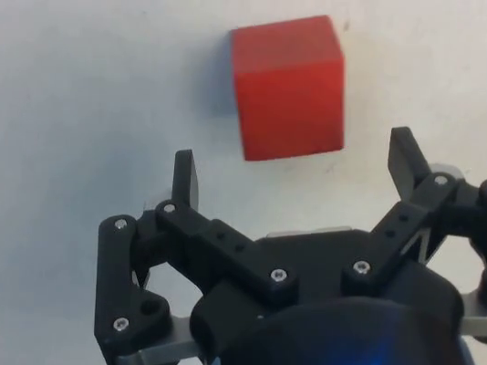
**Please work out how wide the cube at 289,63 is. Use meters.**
0.048m

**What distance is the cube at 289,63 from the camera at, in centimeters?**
24.6cm

